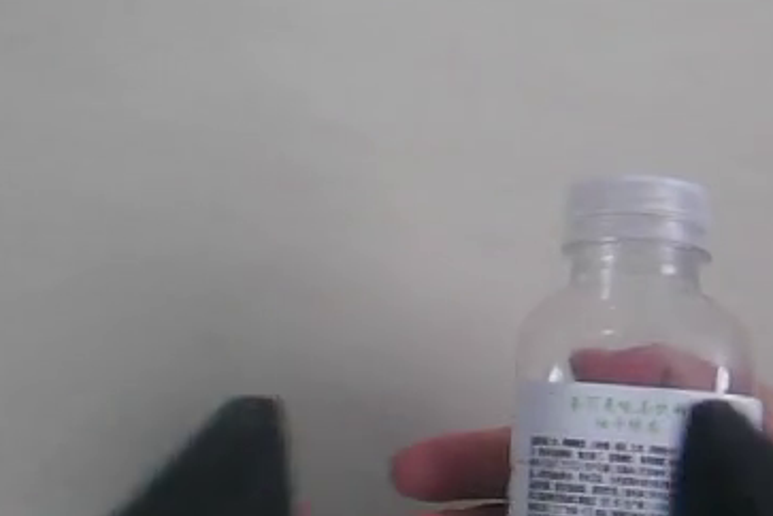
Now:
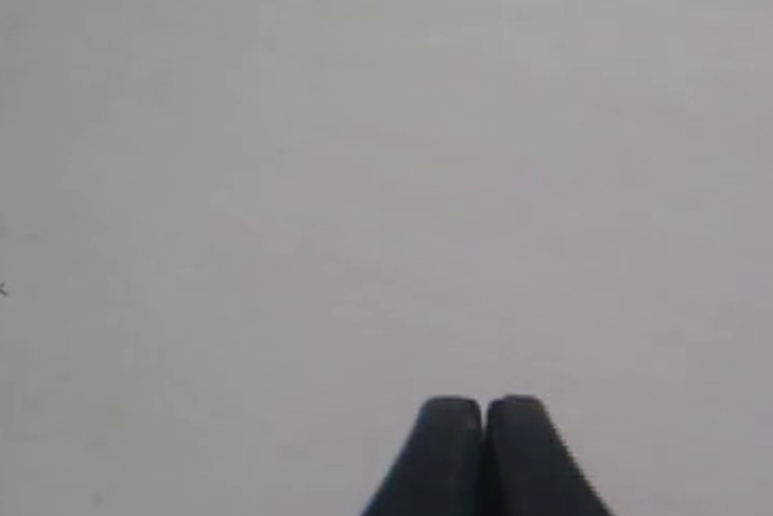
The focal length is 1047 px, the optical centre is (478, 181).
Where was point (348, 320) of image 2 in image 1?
[247, 333]
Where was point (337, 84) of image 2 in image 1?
[242, 53]
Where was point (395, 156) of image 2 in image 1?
[306, 141]
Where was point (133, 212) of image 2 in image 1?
out of view
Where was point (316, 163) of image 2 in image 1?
[215, 146]
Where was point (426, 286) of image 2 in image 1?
[338, 295]
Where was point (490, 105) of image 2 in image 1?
[417, 84]
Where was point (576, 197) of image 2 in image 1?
[509, 194]
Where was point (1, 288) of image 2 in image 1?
out of view
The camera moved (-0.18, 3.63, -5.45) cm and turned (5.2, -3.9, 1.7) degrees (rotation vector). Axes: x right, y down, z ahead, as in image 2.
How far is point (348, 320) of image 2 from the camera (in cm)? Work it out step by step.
In image 1: (247, 333)
Lens distortion: small
Corrected for the turn = (247, 333) rotated by (-5.2, 3.9, -1.7) degrees = (323, 435)
Disparity in y = 435 - 320 = 115 px
Pixels from centre = 435 - 181 = 254 px
Depth = (focal length * move down - pixels from centre * move ahead) / disparity = (1047 * 3.63 - 254 * (-5.45)) / 115 = (3800.61 - (-1384.3)) / 115 = 5184.91 / 115 = 45.1 cm
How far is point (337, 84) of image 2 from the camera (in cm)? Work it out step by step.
In image 1: (242, 53)
Lens distortion: small
Corrected for the turn = (242, 53) rotated by (-5.2, 3.9, -1.7) degrees = (315, 156)
Disparity in y = 156 - 84 = 72 px
Pixels from centre = 156 - 181 = -25 px
Depth = (focal length * move down - pixels from centre * move ahead) / disparity = (1047 * 3.63 - (-25) * (-5.45)) / 72 = (3800.61 - 136.25) / 72 = 3664.36 / 72 = 50.9 cm
